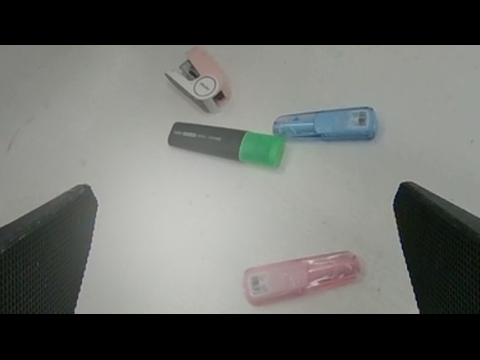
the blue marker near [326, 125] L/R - right
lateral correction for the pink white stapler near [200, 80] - left
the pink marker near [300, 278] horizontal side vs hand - right
